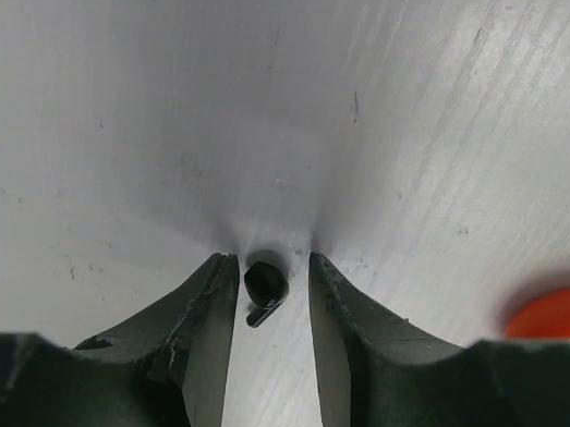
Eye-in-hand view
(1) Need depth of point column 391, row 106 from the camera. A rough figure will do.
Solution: About 0.12 m from the camera.
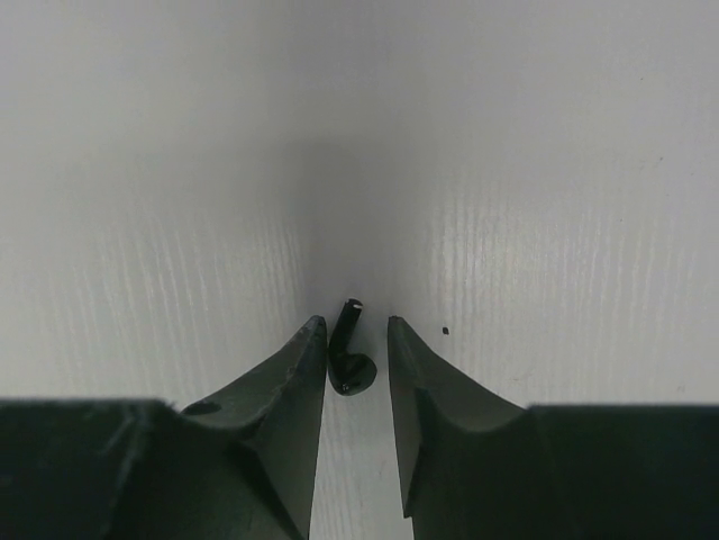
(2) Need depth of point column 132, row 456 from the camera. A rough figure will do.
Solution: About 0.03 m from the camera.
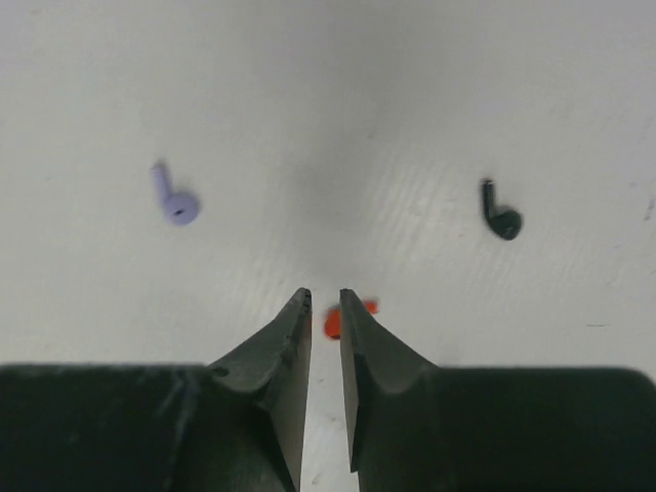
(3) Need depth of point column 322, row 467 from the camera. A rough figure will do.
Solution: About 0.26 m from the camera.
